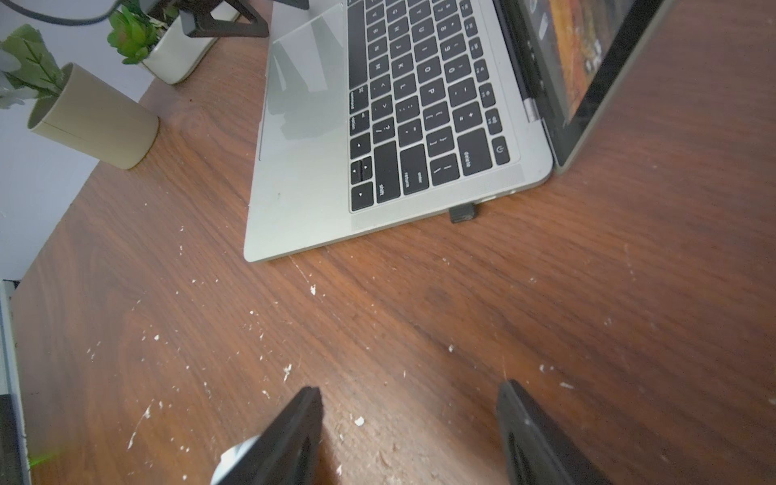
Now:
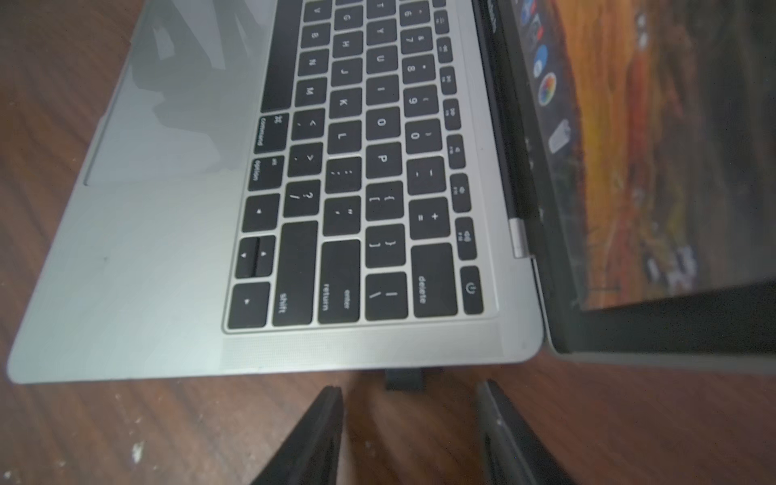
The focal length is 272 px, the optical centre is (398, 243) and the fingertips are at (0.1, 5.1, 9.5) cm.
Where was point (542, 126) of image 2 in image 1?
[535, 26]
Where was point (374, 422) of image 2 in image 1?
[446, 246]
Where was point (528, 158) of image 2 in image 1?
[530, 54]
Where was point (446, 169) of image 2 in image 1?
[475, 83]
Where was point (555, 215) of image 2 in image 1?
[550, 78]
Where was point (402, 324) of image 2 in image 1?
[456, 182]
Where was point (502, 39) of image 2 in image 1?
out of view
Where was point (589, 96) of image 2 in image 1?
out of view
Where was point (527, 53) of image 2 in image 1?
out of view
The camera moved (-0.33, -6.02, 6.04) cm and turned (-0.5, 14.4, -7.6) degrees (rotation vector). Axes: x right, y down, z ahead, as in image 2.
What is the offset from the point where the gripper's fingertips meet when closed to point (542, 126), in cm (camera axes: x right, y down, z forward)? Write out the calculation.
Match in image 1: (535, 26)
Lens distortion: small, but non-square pixels can throw off triangulation
Depth ≈ 9.6 cm
Right of the camera ≈ 5.1 cm
Down from the camera ≈ -3.9 cm
Offset = (right, down, depth) - fingertips = (5.1, -3.9, 9.6) - (0.1, 5.1, 9.5) = (5.0, -9.0, 0.1) cm
Between the fingers? no
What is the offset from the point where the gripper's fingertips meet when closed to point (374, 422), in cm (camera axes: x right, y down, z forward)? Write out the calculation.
Match in image 1: (446, 246)
Lens distortion: small
Corrected for the turn = (446, 246) rotated by (0.5, -14.4, 7.6) degrees = (377, 245)
Disparity in y = 245 - 422 = -177 px
Pixels from centre = 245 - 243 = 2 px
Depth = (focal length × move down - pixels from centre × move ahead) / disparity = (272 × (-6.02) - 2 × 6.04) / (-177) = (-1637.44 - 12.08) / (-177) = -1649.52 / (-177) = 9.3 cm
Right of the camera ≈ -0.8 cm
Down from the camera ≈ 5.7 cm
Offset = (right, down, depth) - fingertips = (-0.8, 5.7, 9.3) - (0.1, 5.1, 9.5) = (-0.9, 0.6, -0.2) cm
Between the fingers? yes
